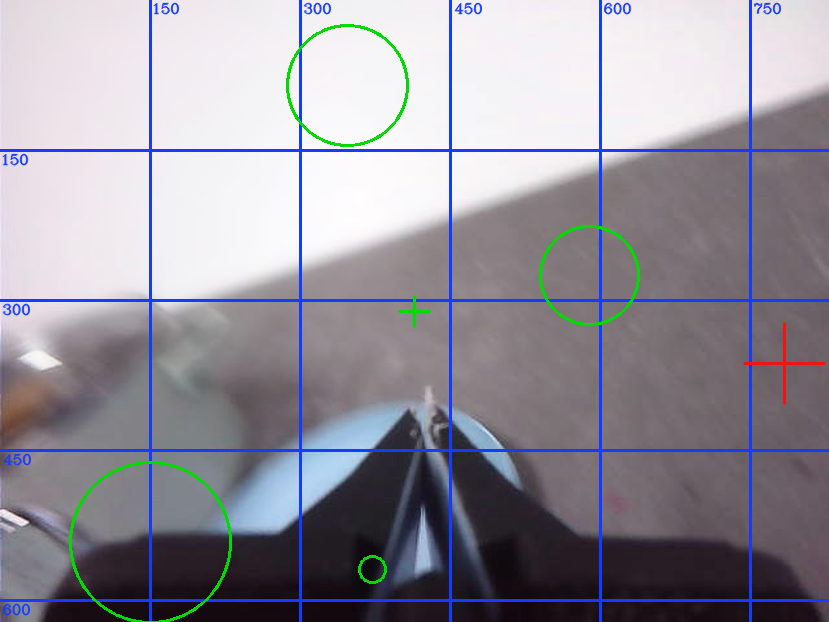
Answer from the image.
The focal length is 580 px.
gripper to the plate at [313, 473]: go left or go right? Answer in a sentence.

With respect to the fingers, the plate at [313, 473] is located on the left.

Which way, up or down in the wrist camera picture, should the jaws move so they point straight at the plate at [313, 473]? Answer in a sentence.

For the fingers to point right at the plate at [313, 473], the wrist-cam view says move down.

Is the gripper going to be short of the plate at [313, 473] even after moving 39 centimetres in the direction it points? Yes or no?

No.

